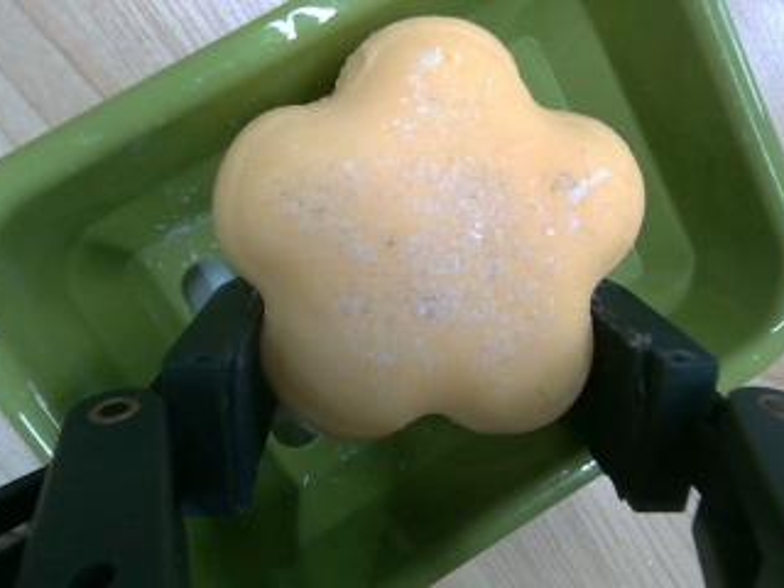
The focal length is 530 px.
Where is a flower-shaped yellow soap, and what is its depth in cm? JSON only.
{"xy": [427, 202], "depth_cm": 6.2}
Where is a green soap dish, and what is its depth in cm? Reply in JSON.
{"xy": [74, 238], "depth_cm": 9.2}
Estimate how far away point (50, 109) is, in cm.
10.2
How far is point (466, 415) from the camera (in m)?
0.07
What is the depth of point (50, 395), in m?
0.07
